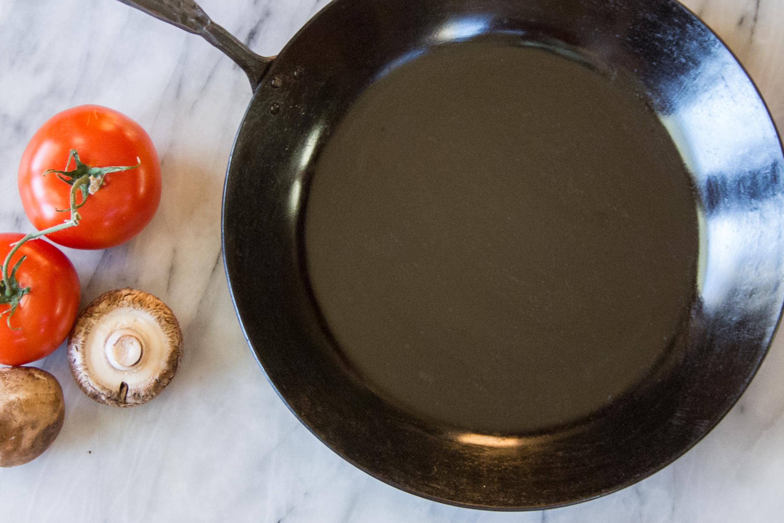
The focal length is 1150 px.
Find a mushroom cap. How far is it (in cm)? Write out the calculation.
Location: (124, 347)
Edges: (92, 397), (158, 299)
Size in the image = √((158 - 92)² + (397 - 299)²) = 118 px
Actual size ≈ 5.9 cm
Depth = focal length × actual size / size in the image = 1150 × 5.9 / 118 = 57.5 cm
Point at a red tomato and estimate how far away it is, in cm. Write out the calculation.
Location: (94, 151)
Edges: (30, 139), (152, 217)
Size in the image = √((152 - 30)² + (217 - 139)²) = 145 px
Actual size ≈ 6.9 cm
Depth = focal length × actual size / size in the image = 1150 × 6.9 / 145 = 54.7 cm
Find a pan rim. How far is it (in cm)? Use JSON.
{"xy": [651, 468], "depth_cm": 55.3}
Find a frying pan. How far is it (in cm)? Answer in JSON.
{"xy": [490, 215], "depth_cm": 59.8}
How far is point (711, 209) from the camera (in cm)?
59.1
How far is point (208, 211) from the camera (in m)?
0.61
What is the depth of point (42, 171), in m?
0.55
